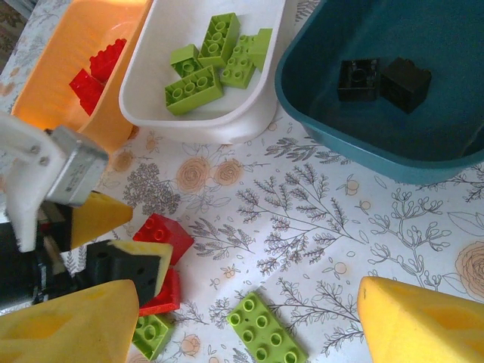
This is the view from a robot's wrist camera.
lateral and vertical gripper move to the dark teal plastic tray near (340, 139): Right 65 millimeters and up 13 millimeters
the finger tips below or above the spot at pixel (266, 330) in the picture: Above
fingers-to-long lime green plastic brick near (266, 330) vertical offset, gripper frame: Down 129 millimeters
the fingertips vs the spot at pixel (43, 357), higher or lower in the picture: Higher
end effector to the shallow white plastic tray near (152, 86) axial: 282 millimeters
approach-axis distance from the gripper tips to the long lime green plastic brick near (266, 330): 88 millimeters
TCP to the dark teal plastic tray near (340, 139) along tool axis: 121 millimeters
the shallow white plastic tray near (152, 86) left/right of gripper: Left
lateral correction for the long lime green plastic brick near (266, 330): Right 17 millimeters
